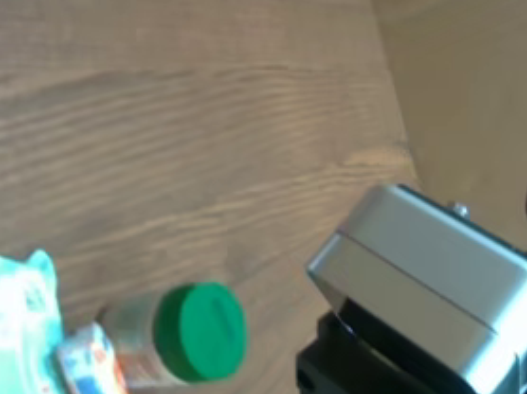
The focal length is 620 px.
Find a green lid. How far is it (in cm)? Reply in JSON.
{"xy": [201, 321], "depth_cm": 39.6}
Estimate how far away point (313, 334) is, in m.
0.66
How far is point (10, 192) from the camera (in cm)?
39.0
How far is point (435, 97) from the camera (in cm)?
90.6
